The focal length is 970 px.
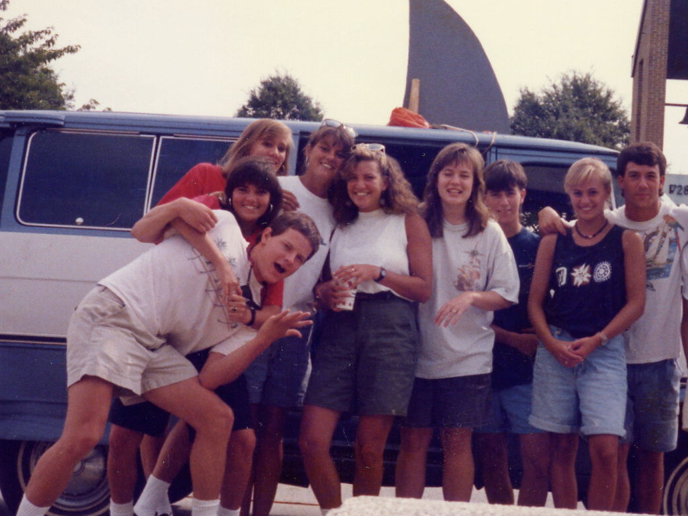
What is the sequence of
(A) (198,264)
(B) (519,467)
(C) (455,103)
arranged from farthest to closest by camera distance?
(C) (455,103)
(B) (519,467)
(A) (198,264)

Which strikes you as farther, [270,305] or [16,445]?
[16,445]

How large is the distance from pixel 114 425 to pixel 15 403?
0.86m

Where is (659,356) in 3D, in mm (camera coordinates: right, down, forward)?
(1470, 460, 4401)

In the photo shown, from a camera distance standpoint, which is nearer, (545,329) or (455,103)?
(545,329)

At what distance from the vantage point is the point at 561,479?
14.3 feet

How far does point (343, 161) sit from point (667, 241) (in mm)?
1592

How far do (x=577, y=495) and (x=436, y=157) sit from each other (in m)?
1.73

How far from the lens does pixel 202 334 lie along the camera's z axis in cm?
416

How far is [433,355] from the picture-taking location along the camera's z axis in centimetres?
440

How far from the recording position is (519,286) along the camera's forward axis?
14.7 feet

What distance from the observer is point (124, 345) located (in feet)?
13.0

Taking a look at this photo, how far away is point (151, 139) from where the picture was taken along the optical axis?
17.4ft

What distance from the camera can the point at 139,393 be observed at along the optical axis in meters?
4.04

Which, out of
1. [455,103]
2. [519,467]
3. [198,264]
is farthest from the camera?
[455,103]

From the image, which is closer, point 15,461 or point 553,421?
point 553,421

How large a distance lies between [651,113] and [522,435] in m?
16.9

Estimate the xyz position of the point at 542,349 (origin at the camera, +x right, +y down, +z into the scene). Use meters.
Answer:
(0.92, 0.42, 4.41)

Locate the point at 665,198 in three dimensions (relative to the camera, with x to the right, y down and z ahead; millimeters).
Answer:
(1599, -296, 4680)

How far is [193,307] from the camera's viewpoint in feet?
13.4

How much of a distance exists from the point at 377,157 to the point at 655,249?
4.53 feet

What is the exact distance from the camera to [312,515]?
676 cm

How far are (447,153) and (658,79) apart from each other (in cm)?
1715
